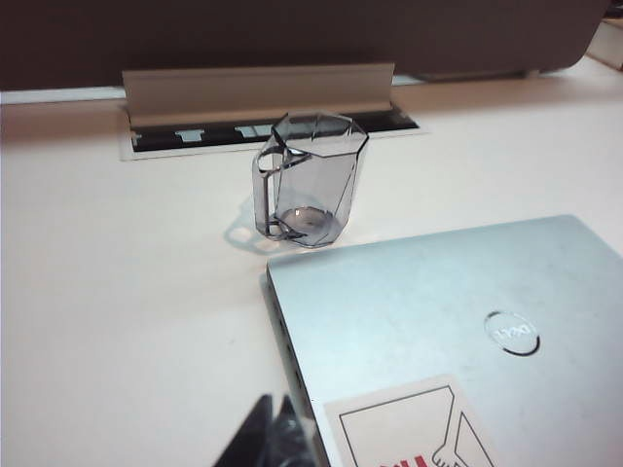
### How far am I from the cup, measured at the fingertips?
27.3 cm

